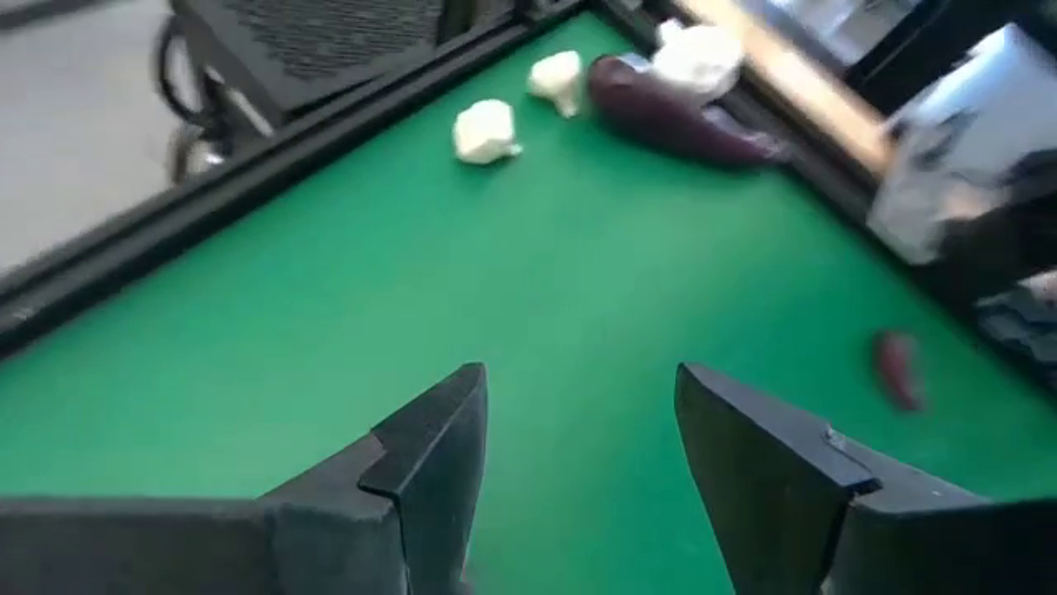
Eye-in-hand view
**Is the garlic bulb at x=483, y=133 narrow enough to fit between the fingers when they open to 70 millimetres? Yes or no?**
yes

**Hey, the place where the garlic bulb at x=483, y=133 is: how would the dark purple vegetable at x=639, y=106 have to move to get there, in the camera's left/right, up/down and forward/back?**
left by 99 millimetres / down by 34 millimetres / back by 52 millimetres

**Based on the image, is the dark purple vegetable more than 70 millimetres across? Yes or no?**
no

